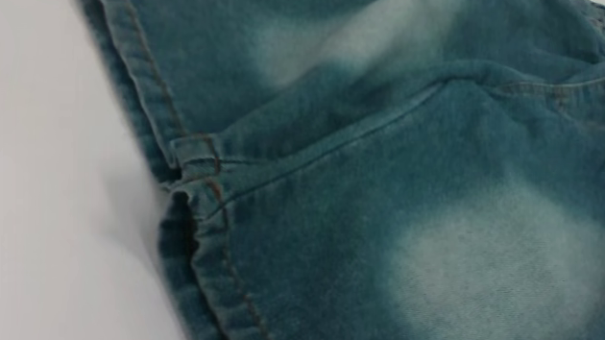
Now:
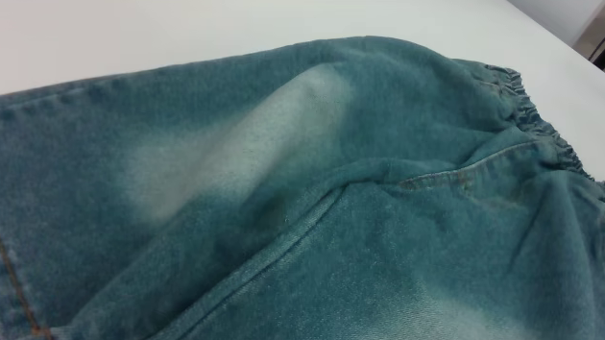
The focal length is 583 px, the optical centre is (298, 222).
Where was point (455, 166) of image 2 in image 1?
[552, 83]
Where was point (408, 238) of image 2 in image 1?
[500, 136]
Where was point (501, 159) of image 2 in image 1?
[597, 87]
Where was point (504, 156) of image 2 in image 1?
[600, 84]
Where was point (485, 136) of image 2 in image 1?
[583, 65]
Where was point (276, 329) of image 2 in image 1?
[376, 183]
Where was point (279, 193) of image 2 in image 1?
[386, 81]
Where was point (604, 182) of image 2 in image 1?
out of view
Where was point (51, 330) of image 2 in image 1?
[208, 135]
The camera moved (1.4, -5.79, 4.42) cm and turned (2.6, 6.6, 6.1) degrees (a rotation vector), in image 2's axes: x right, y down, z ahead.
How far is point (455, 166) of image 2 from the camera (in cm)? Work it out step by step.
In image 1: (552, 83)
Lens distortion: small
Corrected for the turn = (552, 83) rotated by (-2.6, -6.6, -6.1) degrees = (460, 94)
Disparity in y = 94 − 166 = -72 px
Pixels from centre = 94 − 222 = -128 px
Depth = (focal length × move down − pixels from centre × move ahead) ÷ disparity = (583 × (-5.79) − (-128) × 4.42) ÷ (-72) = (-3375.57 − (-565.76)) ÷ (-72) = -2809.81 ÷ (-72) = 39.0 cm
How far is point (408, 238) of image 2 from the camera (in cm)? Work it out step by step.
In image 1: (500, 136)
Lens distortion: small
Corrected for the turn = (500, 136) rotated by (-2.6, -6.6, -6.1) degrees = (418, 148)
Disparity in y = 148 − 238 = -90 px
Pixels from centre = 148 − 222 = -74 px
Depth = (focal length × move down − pixels from centre × move ahead) ÷ disparity = (583 × (-5.79) − (-74) × 4.42) ÷ (-90) = (-3375.57 − (-327.08)) ÷ (-90) = -3048.49 ÷ (-90) = 33.9 cm
